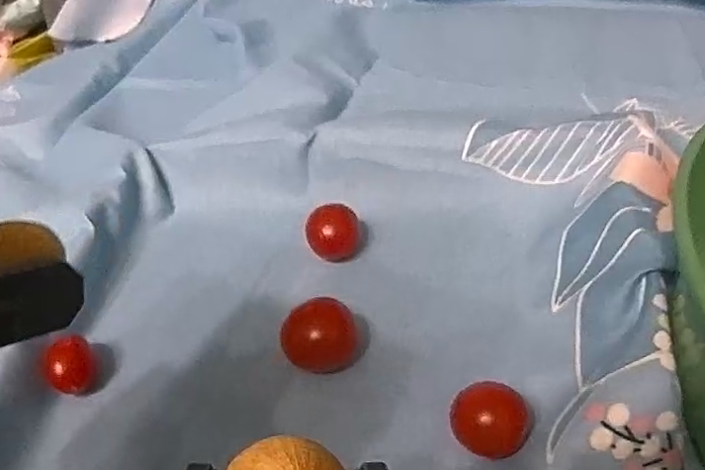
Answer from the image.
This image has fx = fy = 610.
Is the red tomato located at (320, 330) less broad than 5 centimeters? True or false? True.
In relation to the blue flowered cloth located at (501, 99), is the red tomato located at (320, 330) right or left in the image? Left.
Ignoring left and right, is the blue flowered cloth located at (501, 99) up or down from the red tomato located at (320, 330) in the picture? Up.
